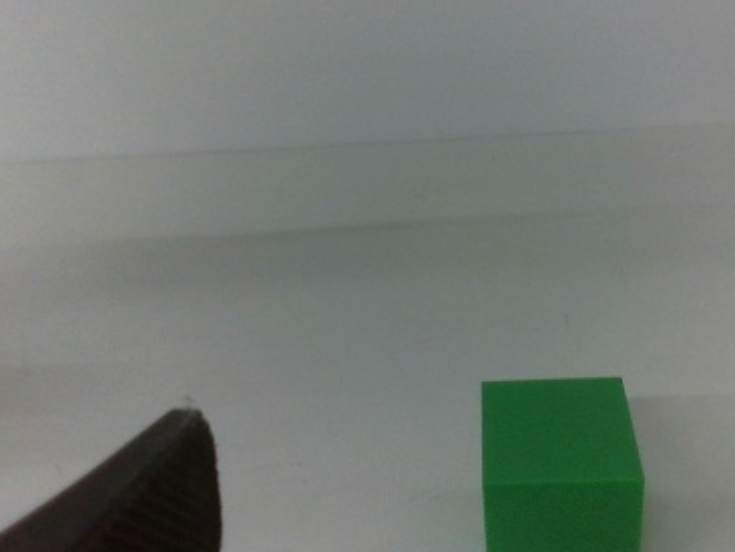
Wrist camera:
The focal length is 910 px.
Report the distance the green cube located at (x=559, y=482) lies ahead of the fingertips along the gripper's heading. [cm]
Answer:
14.1
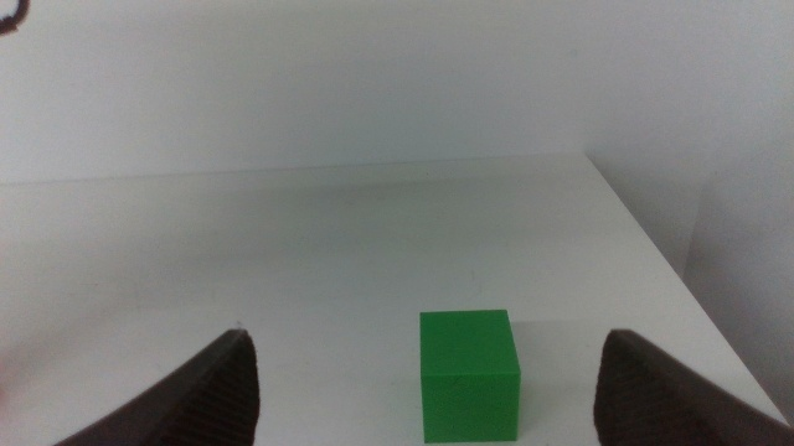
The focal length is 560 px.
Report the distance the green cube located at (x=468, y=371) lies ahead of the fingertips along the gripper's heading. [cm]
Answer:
14.3
